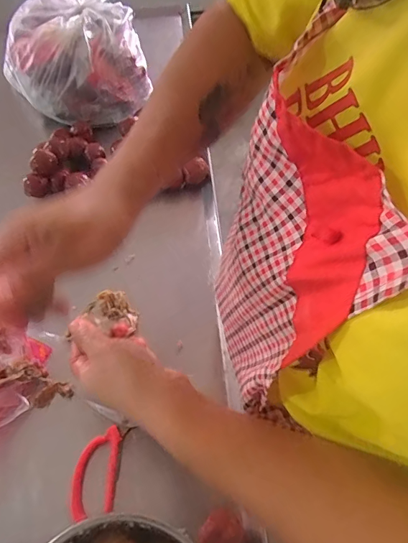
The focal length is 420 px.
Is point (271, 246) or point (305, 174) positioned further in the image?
point (271, 246)

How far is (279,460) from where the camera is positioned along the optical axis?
0.30 metres

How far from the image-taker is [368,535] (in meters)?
0.27

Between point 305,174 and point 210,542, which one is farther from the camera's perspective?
point 210,542

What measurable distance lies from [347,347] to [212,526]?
0.22 meters

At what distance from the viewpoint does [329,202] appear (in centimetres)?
23.8

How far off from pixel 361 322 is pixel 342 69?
5.37 inches

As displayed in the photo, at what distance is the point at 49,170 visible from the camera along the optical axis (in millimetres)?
553

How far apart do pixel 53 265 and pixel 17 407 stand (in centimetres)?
23.9

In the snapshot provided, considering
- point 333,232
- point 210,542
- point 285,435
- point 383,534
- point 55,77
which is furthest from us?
point 55,77

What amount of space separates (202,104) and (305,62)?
0.10 m

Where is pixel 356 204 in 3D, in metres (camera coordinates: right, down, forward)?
(0.079, -0.035, 0.223)

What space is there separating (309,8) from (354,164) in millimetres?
153

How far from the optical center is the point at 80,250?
25.5 cm

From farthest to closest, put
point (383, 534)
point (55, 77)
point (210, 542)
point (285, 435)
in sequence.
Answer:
point (55, 77) > point (210, 542) > point (285, 435) > point (383, 534)

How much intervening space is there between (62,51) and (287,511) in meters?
0.60

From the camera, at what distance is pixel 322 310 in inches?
9.44

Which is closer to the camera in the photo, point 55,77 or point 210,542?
point 210,542

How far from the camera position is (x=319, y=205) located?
9.65 inches

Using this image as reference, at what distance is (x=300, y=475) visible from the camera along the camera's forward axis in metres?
0.29

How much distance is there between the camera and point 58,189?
56.7 centimetres

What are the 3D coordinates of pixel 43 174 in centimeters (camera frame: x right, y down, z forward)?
(-21.7, -13.1, 54.9)

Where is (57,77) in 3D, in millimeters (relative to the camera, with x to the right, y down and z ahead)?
(-210, -278, 573)
